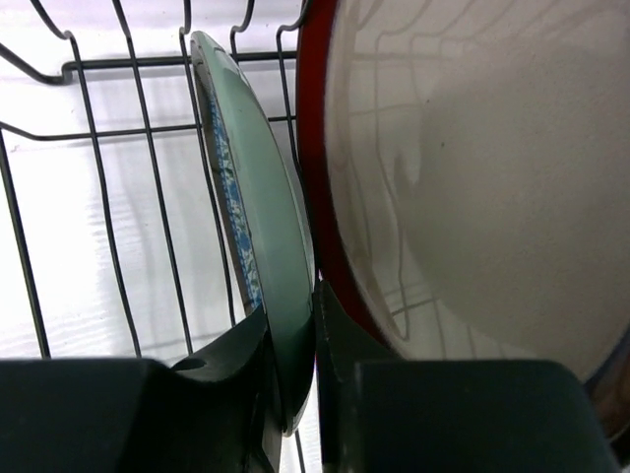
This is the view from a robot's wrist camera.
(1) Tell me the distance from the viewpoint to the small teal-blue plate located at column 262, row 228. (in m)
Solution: 0.10 meters
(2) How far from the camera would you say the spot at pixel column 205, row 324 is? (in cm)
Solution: 24 centimeters
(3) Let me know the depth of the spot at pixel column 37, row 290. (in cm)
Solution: 21 centimeters
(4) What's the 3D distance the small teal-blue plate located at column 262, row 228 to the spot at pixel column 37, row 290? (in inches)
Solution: 7 inches
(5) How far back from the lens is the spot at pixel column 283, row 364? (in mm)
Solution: 101 millimeters
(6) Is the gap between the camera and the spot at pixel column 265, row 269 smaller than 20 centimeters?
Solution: yep
